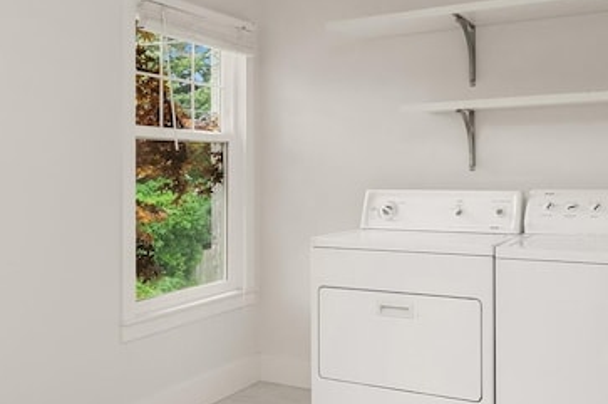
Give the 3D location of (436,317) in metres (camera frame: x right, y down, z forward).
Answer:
(0.48, 0.42, 2.61)

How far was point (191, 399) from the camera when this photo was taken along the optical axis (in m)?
3.28

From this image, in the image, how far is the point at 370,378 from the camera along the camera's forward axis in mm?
2728

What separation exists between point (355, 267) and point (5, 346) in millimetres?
1298

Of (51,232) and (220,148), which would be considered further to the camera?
(220,148)

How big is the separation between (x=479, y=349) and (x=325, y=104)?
1.57 m

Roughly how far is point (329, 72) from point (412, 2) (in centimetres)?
54

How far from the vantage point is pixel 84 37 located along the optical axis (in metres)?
2.63

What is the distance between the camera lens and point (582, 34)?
3.05 meters

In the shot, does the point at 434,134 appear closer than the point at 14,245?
No

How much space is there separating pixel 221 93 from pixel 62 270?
1.41m

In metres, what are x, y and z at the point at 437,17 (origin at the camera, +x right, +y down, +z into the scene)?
(0.58, -0.81, 3.07)

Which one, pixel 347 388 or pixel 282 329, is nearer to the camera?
pixel 347 388

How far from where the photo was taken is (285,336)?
3781 mm

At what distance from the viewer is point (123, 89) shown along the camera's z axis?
9.27ft

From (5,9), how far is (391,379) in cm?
192

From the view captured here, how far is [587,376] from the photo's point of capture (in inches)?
93.4

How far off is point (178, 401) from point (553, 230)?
178 centimetres

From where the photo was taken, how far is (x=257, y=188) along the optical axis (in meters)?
3.79

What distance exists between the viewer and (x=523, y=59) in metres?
3.16

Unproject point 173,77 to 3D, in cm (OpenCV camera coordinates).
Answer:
(-61, -58, 322)
